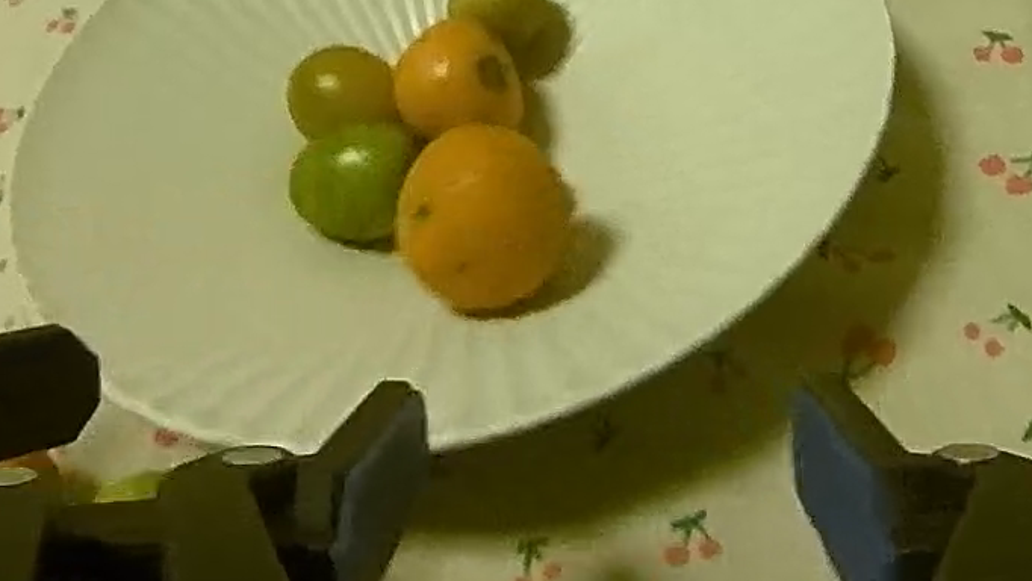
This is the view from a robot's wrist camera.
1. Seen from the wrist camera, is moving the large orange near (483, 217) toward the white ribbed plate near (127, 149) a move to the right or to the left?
Left
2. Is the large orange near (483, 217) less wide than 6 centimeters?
Yes
